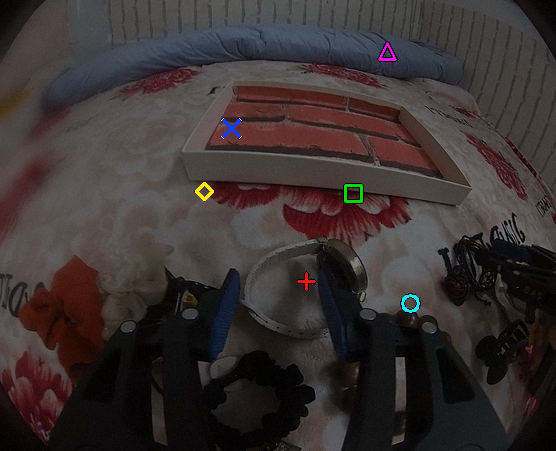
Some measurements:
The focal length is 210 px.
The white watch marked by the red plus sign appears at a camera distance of 14.4 centimetres.
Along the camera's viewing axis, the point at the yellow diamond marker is 19.0 centimetres out.
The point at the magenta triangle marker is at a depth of 58.7 centimetres.
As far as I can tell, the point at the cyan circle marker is 13.4 centimetres from the camera.
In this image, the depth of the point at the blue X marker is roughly 25.8 centimetres.
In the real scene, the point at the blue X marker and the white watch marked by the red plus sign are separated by 21.4 centimetres, point to point.
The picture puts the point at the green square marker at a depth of 20.5 centimetres.
